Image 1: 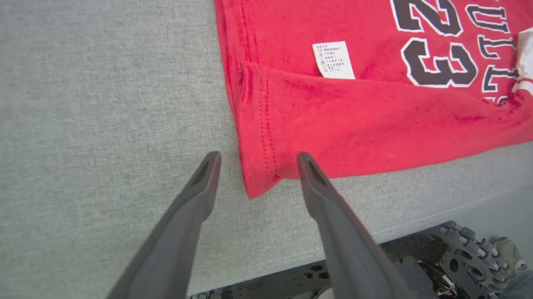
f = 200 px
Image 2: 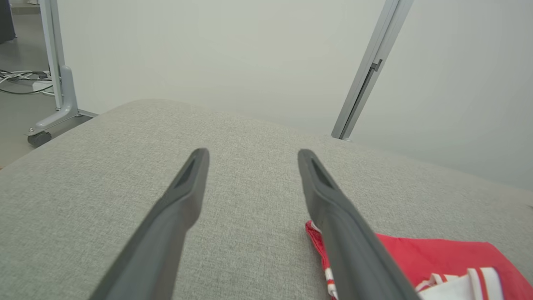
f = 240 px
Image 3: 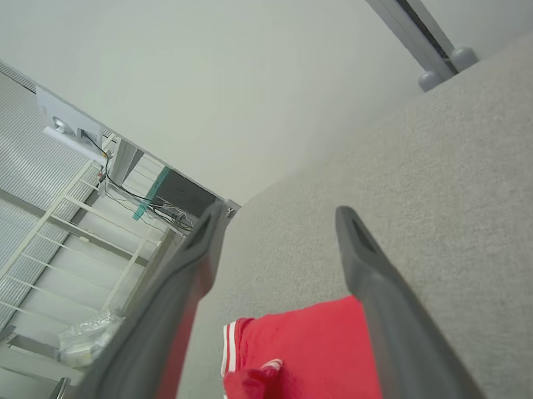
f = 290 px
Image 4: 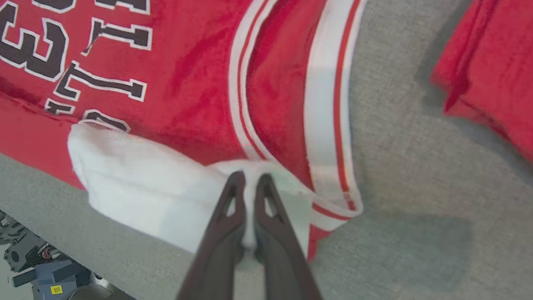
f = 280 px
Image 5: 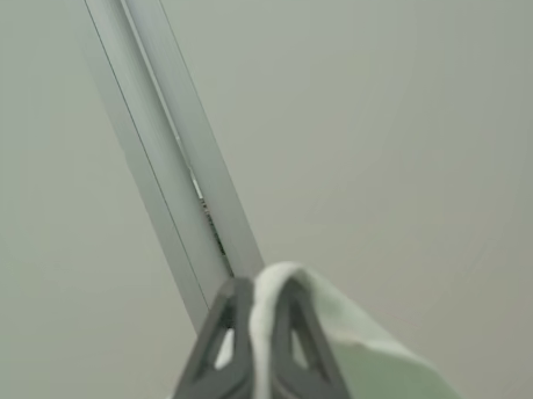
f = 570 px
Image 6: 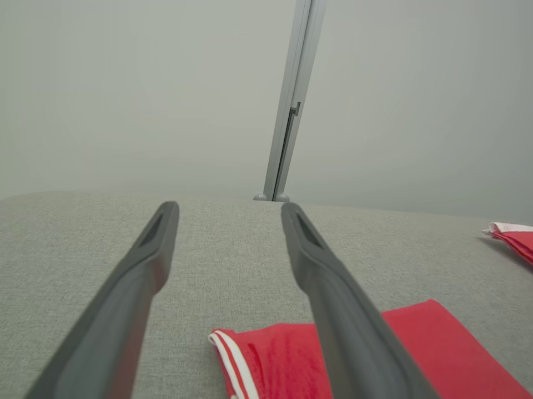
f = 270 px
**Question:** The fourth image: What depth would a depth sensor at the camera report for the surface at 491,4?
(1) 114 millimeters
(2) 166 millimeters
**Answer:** (1) 114 millimeters

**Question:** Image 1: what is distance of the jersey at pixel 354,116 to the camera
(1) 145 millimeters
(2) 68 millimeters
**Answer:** (1) 145 millimeters

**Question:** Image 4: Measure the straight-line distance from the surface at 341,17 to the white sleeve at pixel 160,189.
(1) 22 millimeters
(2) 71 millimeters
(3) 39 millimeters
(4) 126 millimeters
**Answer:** (4) 126 millimeters

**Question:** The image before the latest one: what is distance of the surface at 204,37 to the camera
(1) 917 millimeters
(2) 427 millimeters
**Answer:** (2) 427 millimeters

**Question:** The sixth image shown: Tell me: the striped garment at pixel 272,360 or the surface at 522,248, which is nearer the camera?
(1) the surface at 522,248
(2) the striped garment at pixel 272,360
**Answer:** (2) the striped garment at pixel 272,360

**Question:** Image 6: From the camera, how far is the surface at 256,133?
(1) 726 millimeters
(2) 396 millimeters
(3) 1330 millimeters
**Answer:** (1) 726 millimeters

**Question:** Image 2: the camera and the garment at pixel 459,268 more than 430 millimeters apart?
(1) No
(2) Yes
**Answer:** (1) No

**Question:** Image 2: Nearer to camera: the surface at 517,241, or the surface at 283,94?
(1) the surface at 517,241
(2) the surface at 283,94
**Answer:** (1) the surface at 517,241

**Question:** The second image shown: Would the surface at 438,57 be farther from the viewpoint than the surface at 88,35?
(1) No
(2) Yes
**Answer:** (1) No

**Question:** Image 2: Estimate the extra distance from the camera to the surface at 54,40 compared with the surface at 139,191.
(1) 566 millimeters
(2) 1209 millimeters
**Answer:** (1) 566 millimeters

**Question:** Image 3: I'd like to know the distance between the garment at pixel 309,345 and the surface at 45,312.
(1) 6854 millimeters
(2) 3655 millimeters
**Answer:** (2) 3655 millimeters

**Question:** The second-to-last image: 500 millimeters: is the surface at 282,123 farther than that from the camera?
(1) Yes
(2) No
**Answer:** (2) No

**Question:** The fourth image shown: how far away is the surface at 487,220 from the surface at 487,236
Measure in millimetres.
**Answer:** 10 millimeters.

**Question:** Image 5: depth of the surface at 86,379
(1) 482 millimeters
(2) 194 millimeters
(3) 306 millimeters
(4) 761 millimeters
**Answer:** (1) 482 millimeters

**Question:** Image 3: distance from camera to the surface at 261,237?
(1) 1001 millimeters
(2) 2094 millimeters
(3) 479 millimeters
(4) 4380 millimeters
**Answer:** (3) 479 millimeters

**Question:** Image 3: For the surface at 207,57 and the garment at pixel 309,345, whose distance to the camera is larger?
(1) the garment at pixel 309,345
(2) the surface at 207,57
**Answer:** (2) the surface at 207,57

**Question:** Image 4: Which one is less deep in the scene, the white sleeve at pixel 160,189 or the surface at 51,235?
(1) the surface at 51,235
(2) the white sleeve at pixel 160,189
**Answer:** (2) the white sleeve at pixel 160,189

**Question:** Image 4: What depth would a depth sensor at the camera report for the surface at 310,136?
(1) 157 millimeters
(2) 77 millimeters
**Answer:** (1) 157 millimeters

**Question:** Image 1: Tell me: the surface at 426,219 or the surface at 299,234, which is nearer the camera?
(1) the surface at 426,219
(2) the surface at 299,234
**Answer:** (2) the surface at 299,234

